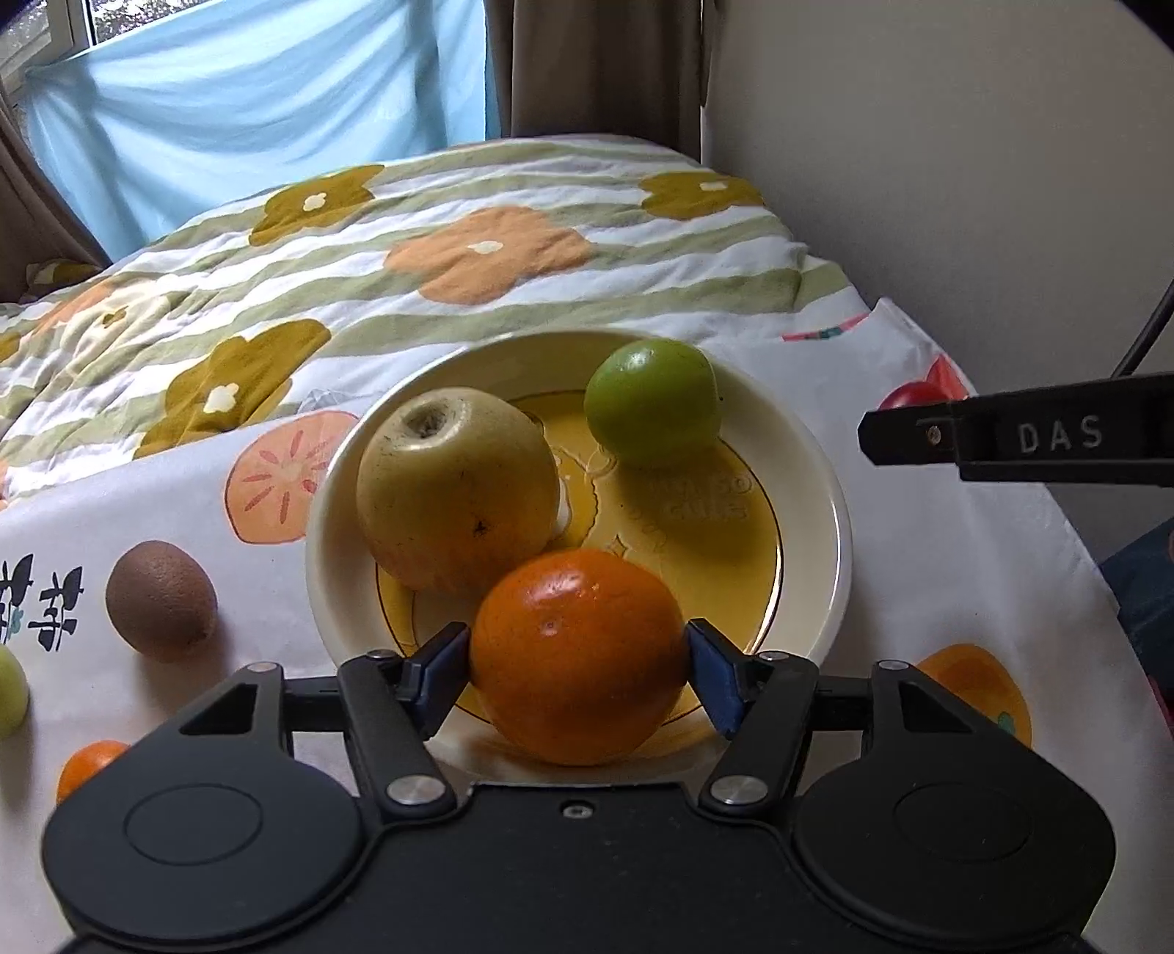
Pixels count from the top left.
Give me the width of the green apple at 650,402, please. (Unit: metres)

0.053 m

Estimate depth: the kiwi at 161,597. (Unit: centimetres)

17.1 cm

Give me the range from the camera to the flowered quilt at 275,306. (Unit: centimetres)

63.7 cm

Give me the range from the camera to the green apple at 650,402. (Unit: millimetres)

204 mm

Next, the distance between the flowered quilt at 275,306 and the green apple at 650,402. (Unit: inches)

26.2 in

